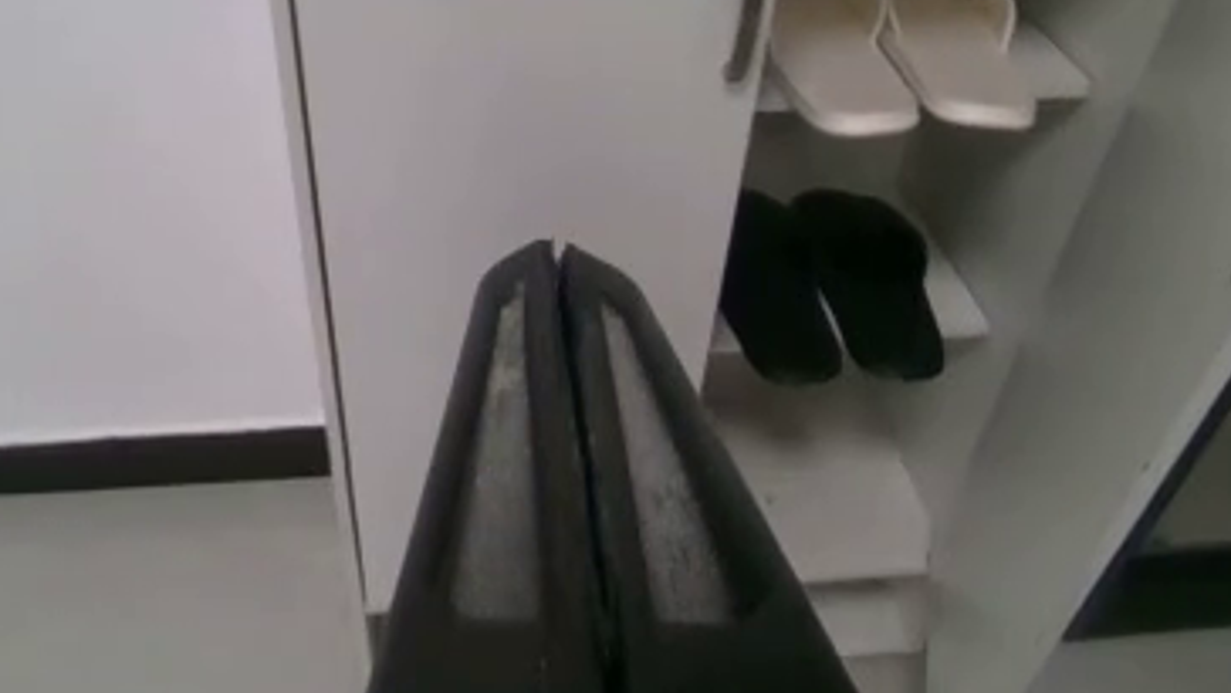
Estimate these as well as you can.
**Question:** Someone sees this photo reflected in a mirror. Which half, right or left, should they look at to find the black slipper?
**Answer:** left

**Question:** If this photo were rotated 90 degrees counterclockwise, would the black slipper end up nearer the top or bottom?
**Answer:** top

